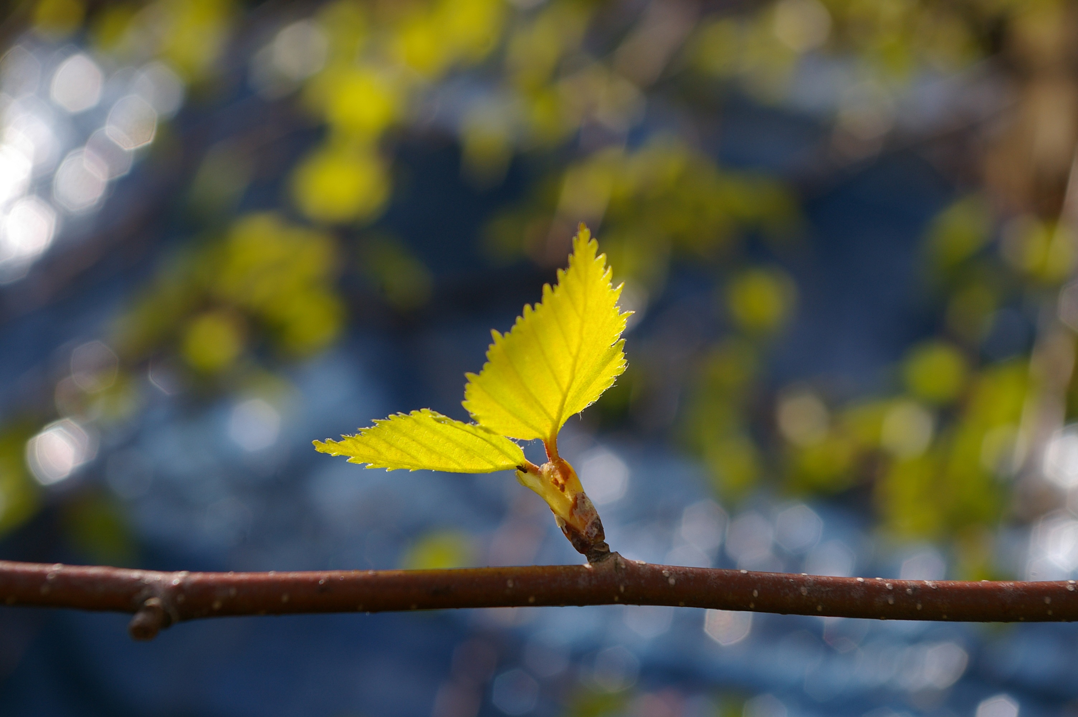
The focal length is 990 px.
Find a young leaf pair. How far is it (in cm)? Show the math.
Location: (522, 399)
Edge pixels: (447, 470), (619, 286)
Size in pixels = √((619 − 447)² + (470 − 286)²) = 252 px
True size ≈ 2.0 cm
Distance from the camera = focal length × true size / size in pixels = 990 × 2.0 / 252 = 7.9 cm
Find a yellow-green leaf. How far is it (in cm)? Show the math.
Location: (552, 352)
Edge pixels: (498, 432), (608, 269)
Size in pixels = √((608 − 498)² + (432 − 269)²) = 197 px
True size ≈ 1.5 cm
Distance from the camera = focal length × true size / size in pixels = 990 × 1.5 / 197 = 7.5 cm
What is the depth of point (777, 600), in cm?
7.7
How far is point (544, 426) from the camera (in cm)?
8.1
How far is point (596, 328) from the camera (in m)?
0.077
